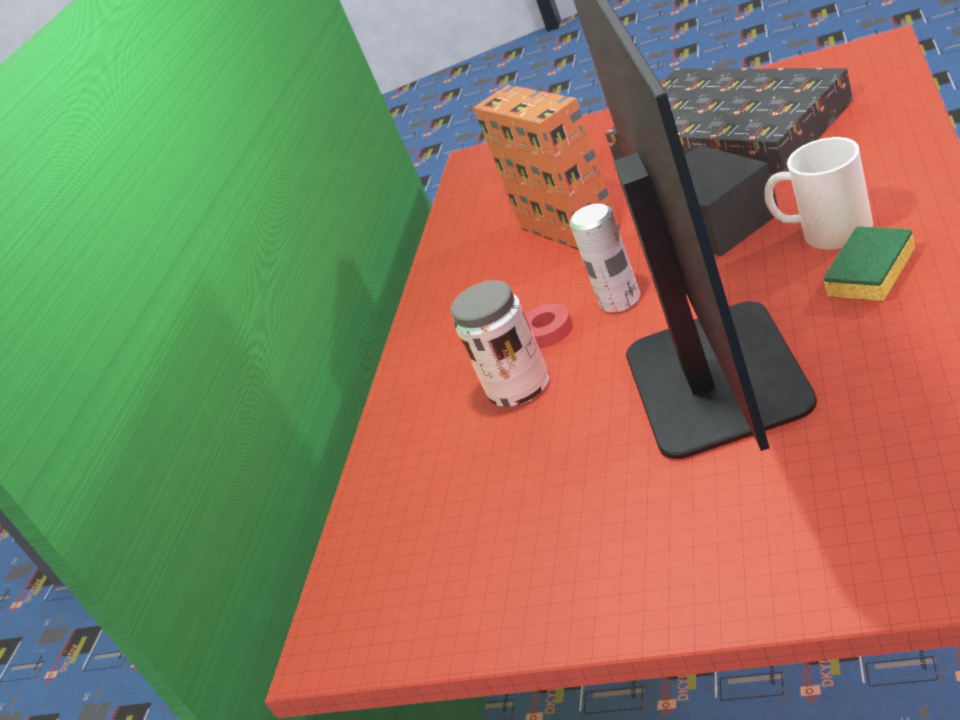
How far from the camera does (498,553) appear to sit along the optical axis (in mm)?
1144

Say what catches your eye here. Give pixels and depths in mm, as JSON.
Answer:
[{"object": "can", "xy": [605, 258], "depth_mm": 1351}, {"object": "monitor", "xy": [682, 268], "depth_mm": 1080}]

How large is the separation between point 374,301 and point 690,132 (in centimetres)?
53.8

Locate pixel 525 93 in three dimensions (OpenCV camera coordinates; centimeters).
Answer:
(6.2, -36.3, 152.1)

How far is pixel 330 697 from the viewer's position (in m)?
1.080

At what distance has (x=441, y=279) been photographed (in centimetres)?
163.2

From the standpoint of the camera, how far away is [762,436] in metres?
0.933

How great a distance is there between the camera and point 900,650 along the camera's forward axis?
0.922 metres

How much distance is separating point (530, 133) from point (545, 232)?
7.20 inches

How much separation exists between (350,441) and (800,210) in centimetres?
67.4

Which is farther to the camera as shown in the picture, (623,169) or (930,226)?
(930,226)

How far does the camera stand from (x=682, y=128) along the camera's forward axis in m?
1.613

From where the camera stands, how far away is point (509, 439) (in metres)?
1.283

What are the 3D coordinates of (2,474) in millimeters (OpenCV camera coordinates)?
(-401, 96, 939)

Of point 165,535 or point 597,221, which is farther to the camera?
point 597,221

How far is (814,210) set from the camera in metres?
1.322

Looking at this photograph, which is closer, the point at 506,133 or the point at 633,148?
the point at 633,148

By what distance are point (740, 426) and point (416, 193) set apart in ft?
3.296
